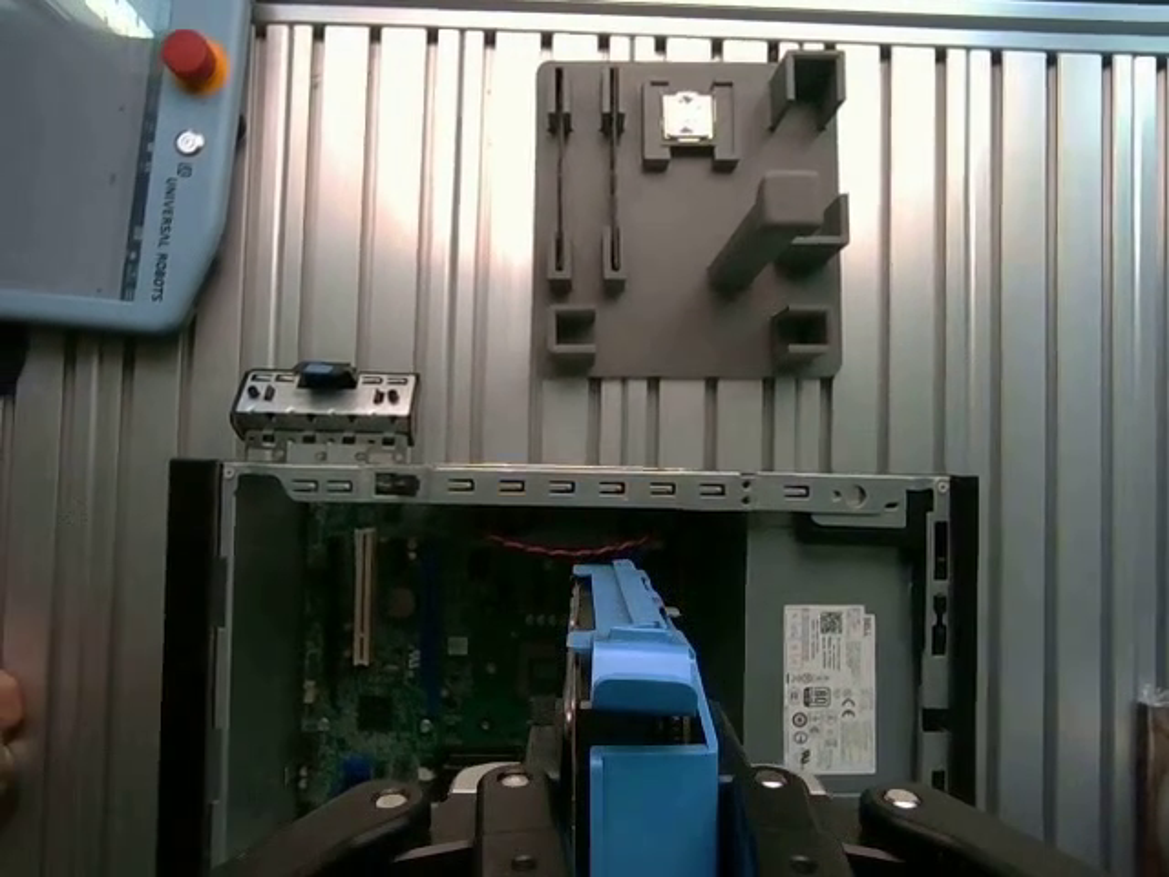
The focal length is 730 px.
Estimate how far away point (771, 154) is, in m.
0.495
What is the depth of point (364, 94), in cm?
49.9
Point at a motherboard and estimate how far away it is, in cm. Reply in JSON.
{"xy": [421, 640], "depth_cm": 46.5}
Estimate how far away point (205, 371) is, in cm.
48.9
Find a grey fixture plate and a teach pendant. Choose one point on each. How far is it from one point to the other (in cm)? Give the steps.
Grey fixture plate: at (685, 220), depth: about 49.1 cm
Teach pendant: at (110, 165), depth: about 46.2 cm
Gap in the image plane: about 37.7 cm
Depth gap = 49.1 - 46.2 = 2.9 cm
Distance = sqrt(gap in the image plane^2 + depth gap^2) = sqrt(37.7^2 + 2.9^2) = 37.8 cm
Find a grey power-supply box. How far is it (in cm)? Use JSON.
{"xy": [833, 687], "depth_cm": 33.2}
